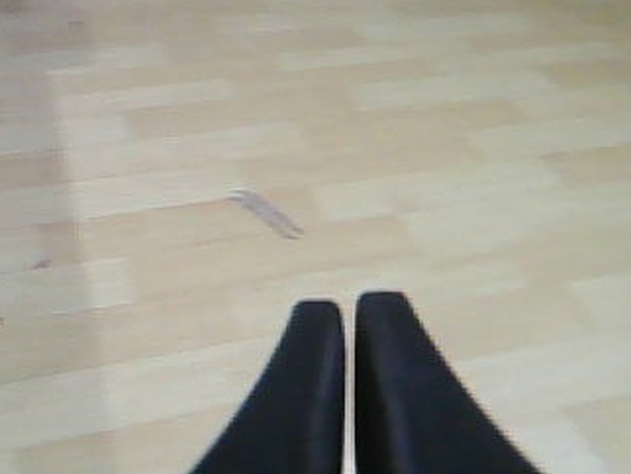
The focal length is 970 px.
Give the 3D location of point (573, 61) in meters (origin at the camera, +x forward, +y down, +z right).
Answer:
(2.339, -0.428, 0.632)

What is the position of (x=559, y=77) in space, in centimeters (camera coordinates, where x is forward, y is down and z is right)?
(226.4, -37.6, 57.8)

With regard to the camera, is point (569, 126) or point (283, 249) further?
point (569, 126)

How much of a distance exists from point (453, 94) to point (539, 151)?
0.283m

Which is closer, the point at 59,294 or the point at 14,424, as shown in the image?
the point at 14,424

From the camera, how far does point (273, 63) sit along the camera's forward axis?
2.262m

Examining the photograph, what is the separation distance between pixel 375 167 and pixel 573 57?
75.4cm

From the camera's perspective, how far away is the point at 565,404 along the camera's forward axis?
1418 mm

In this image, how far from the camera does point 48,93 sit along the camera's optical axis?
2.106 meters

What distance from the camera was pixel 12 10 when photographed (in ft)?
8.020

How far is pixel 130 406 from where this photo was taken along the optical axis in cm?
138.0

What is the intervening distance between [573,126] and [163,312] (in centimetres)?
101.8

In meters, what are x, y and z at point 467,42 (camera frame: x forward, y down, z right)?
(2.413, -0.491, 0.385)

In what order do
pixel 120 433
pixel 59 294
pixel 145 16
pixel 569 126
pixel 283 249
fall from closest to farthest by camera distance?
pixel 120 433, pixel 59 294, pixel 283 249, pixel 569 126, pixel 145 16

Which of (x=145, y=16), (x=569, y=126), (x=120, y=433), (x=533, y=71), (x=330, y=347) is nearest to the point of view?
(x=330, y=347)

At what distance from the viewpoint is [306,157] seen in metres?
1.926

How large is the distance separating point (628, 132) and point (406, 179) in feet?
1.786

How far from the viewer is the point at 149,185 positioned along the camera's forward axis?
183.1 centimetres

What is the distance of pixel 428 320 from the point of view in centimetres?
155.1

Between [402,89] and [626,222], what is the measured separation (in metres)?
0.622

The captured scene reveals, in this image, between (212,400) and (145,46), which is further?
(145,46)

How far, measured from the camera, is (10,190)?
1.793 meters

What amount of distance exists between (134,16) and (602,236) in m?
1.329
